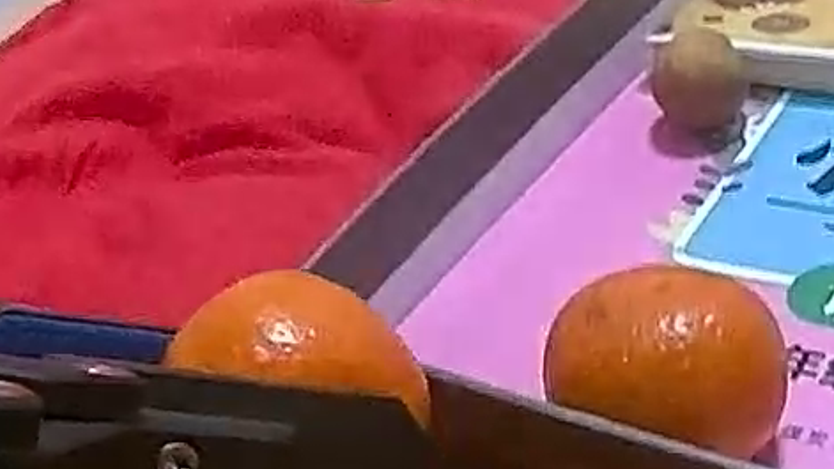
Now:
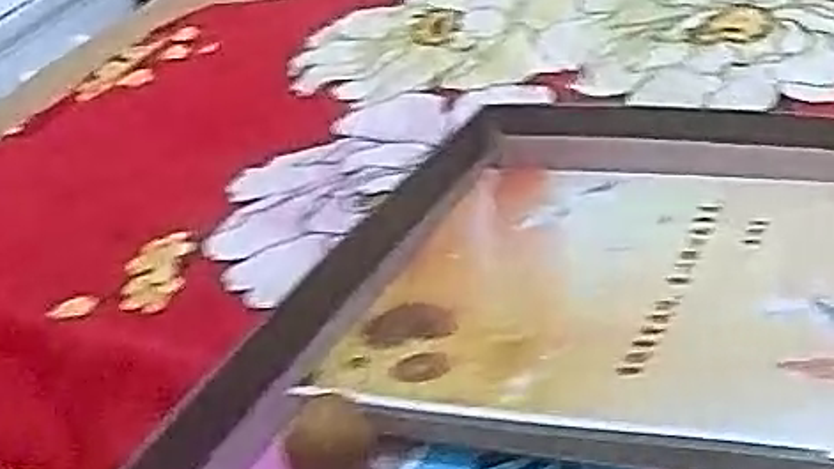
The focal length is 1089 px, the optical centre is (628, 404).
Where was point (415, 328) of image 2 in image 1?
out of view
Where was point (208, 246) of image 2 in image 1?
out of view
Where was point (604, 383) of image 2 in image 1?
out of view
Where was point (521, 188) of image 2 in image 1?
out of view
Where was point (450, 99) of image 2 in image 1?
out of view
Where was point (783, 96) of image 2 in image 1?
out of view
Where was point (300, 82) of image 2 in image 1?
out of view
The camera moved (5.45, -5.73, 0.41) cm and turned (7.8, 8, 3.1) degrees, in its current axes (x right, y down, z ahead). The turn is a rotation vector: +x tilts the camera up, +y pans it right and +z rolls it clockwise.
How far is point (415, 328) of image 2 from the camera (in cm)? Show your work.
Same point in image 1: out of view, so can't triangulate
Depth by eye: about 31.9 cm
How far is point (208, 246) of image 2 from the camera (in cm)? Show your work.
Same point in image 1: out of view, so can't triangulate
Depth by eye: about 38.6 cm
